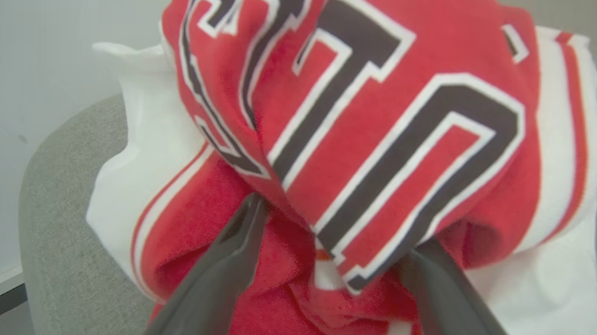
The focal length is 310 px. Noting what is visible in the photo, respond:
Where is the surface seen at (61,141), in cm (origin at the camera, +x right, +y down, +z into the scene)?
(-15.6, -1.7, 21.8)

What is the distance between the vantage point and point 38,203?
0.19 m

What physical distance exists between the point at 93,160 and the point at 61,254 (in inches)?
2.44

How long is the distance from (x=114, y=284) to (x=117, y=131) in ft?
0.36

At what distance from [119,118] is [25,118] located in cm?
24.8

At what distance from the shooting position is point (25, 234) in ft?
0.59

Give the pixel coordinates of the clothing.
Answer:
(373, 100)

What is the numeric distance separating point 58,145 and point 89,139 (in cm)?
2.0

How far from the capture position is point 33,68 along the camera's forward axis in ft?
1.19

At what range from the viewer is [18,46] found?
347 mm

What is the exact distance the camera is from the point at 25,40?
1.137 feet

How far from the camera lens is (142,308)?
0.14 metres

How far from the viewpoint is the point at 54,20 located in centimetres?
35.1

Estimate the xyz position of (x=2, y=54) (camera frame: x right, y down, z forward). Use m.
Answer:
(-0.305, -0.116, 0.344)

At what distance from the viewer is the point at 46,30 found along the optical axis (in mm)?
352
